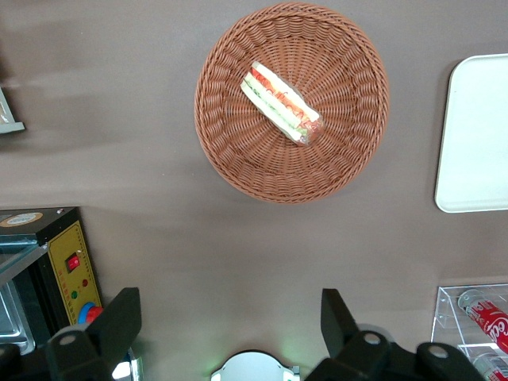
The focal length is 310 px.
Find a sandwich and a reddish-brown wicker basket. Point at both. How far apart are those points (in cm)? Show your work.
Sandwich: at (281, 102), depth ≈ 42.0 cm
Reddish-brown wicker basket: at (349, 151), depth ≈ 51.0 cm
Offset across the image ≈ 13.2 cm
Depth offset = 51.0 - 42.0 = 9.0 cm
Total distance = √(offset across the image² + depth offset²) = √(13.2² + 9.0²) = 16.0 cm
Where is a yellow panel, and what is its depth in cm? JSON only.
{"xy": [67, 275], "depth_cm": 52.3}
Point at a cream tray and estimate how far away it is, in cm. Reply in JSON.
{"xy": [476, 135], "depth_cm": 52.5}
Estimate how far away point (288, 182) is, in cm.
53.0
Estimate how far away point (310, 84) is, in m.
0.48
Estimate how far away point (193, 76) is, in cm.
50.2
